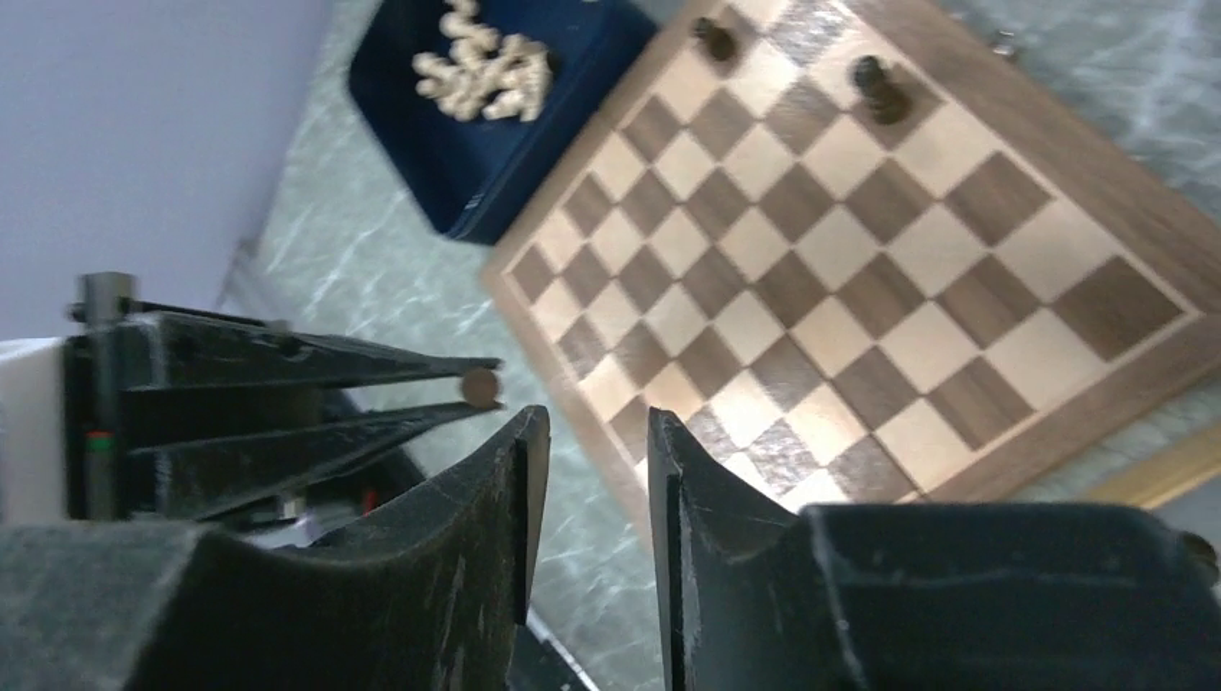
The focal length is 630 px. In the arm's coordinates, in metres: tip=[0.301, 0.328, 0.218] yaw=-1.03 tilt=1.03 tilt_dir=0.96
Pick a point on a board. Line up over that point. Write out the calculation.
Board: at (904, 298)
Spot straight below the gripper: (824, 391)
Error right in the picture ≈ 0.037 m
Error up in the picture ≈ 0.042 m
Picture right, in the arm's axes = (cos(yaw), sin(yaw)) = (cos(-1.03), sin(-1.03)) = (0.515, -0.857)
Picture up, in the arm's axes = (-sin(yaw), cos(yaw)) = (0.857, 0.515)
Move = error right × picture right + error up × picture up = 0.037 × (0.515, -0.857) + 0.042 × (0.857, 0.515) = (0.055, -0.010) m
Goal = tip + move = (0.301, 0.328) + (0.055, -0.010) = (0.356, 0.318) m
Length of the move = √(0.055² + (-0.010)²) = 0.056 m
Lined up before the move (within 0.02 m)? 0.056 ≥ 0.02, so no
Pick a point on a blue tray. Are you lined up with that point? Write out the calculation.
Blue tray: at (472, 166)
Spot straight below the gripper: (824, 391)
Error right in the picture ≈ -0.261 m
Error up in the picture ≈ 0.160 m
Picture right, in the arm's axes = (cos(yaw), sin(yaw)) = (cos(-1.03), sin(-1.03)) = (0.515, -0.857)
Picture up, in the arm's axes = (-sin(yaw), cos(yaw)) = (0.857, 0.515)
Move = error right × picture right + error up × picture up = -0.261 × (0.515, -0.857) + 0.160 × (0.857, 0.515) = (0.003, 0.306) m
Goal = tip + move = (0.301, 0.328) + (0.003, 0.306) = (0.304, 0.634) m
Length of the move = √(0.003² + 0.306²) = 0.306 m
Lined up (within 0.02 m)? 0.306 ≥ 0.02, so no
